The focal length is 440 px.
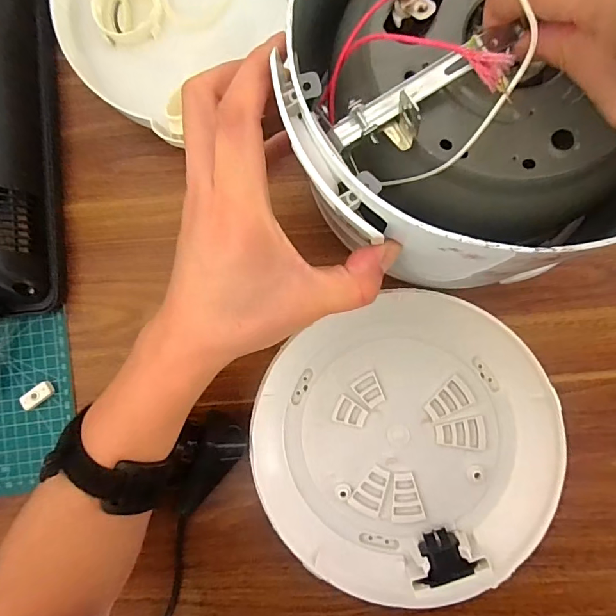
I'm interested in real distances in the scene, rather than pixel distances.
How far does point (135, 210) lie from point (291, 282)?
0.216 meters

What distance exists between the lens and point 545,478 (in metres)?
0.294

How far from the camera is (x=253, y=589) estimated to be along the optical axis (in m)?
0.336

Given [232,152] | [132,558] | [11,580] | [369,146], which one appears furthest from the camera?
[132,558]

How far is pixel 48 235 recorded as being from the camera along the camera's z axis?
347 millimetres

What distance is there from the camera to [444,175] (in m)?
0.207

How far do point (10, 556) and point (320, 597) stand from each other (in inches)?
8.22

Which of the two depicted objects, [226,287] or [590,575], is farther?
[590,575]

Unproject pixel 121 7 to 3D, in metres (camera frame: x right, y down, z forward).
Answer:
(-0.143, -0.230, 0.335)

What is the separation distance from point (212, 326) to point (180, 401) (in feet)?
0.177

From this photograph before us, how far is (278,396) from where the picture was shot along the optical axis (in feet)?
1.039

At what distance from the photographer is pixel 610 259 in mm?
330

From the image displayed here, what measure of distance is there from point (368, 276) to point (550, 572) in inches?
10.69

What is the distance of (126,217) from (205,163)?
7.49 inches

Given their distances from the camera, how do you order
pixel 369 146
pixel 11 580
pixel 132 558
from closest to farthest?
pixel 369 146 → pixel 11 580 → pixel 132 558

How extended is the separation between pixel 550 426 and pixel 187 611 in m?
0.296

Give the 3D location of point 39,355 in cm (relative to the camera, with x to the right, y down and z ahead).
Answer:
(-21.6, 3.8, 35.4)

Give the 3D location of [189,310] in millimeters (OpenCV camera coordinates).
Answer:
(-61, 1, 227)

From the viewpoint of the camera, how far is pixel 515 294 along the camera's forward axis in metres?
0.332

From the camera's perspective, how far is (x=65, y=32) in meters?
0.320

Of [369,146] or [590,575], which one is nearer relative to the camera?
[369,146]

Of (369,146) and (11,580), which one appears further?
(11,580)

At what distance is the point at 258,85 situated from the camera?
0.195 m
